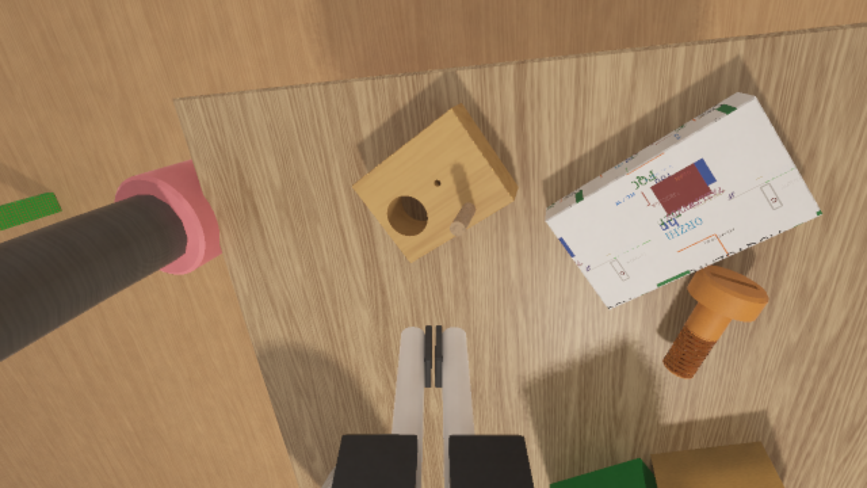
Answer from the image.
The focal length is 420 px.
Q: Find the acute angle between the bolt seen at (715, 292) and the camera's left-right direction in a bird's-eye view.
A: 78°.
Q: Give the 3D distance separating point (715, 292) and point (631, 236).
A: 5.4 cm.
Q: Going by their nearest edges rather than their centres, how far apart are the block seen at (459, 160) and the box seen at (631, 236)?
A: 2.3 cm.
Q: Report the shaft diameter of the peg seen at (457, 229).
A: 0.9 cm.
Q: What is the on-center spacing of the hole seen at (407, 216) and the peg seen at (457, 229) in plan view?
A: 4.2 cm.
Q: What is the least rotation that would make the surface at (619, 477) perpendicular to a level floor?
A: 0°.
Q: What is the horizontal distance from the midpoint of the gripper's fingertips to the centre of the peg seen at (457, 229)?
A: 1.4 cm.
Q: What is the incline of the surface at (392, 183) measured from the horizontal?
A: 0°.
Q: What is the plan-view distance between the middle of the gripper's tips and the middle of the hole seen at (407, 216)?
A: 5.5 cm.
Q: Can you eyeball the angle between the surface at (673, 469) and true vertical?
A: 0°.
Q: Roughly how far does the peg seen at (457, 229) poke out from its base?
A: 3.3 cm.
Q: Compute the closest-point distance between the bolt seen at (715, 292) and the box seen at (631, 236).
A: 0.6 cm.
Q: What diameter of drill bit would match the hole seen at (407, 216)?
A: 2.8 cm.
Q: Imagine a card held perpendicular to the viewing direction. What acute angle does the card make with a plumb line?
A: 61°.
